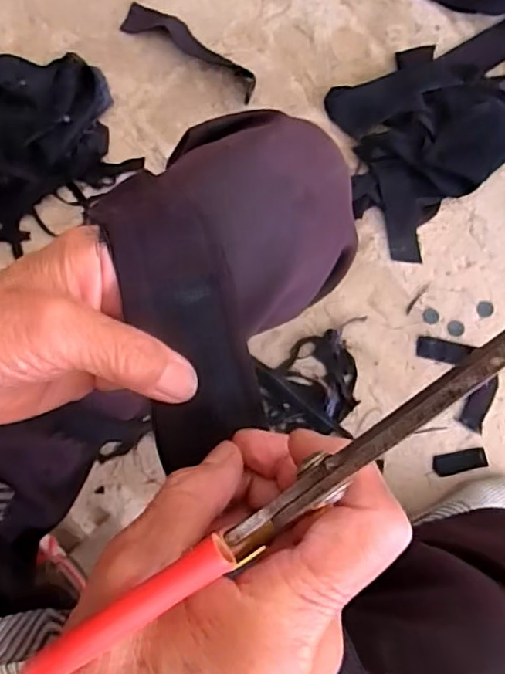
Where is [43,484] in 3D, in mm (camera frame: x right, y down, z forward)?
(-135, 95, 365)

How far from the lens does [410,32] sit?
82.2 centimetres

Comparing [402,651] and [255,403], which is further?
[402,651]

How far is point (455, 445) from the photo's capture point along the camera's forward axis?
0.746 meters

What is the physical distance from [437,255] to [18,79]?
0.621 meters

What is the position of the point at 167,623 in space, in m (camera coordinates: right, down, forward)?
(-0.024, 0.080, 0.163)

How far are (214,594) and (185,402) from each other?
7.9 cm

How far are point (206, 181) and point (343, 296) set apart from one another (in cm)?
48.9

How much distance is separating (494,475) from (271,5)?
730 millimetres

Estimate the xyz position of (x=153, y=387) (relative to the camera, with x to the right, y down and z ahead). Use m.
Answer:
(-0.038, 0.019, 0.214)

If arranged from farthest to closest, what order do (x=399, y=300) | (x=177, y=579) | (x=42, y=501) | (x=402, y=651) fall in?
(x=399, y=300) > (x=42, y=501) > (x=402, y=651) > (x=177, y=579)

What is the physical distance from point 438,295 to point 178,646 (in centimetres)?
68.6

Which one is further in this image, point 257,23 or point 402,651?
point 257,23

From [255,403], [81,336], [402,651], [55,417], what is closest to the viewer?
[81,336]

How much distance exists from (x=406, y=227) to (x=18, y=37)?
0.623 meters

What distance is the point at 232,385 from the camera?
0.222 metres

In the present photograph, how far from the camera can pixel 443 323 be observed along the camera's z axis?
76.5 centimetres

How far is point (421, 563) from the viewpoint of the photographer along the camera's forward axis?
1.143 ft

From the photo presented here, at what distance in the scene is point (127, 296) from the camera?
0.224m

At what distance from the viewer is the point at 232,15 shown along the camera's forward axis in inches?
31.80

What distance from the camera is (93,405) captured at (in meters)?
0.346

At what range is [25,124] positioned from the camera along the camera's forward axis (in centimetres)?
73.8

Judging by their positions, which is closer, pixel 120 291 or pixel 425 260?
pixel 120 291
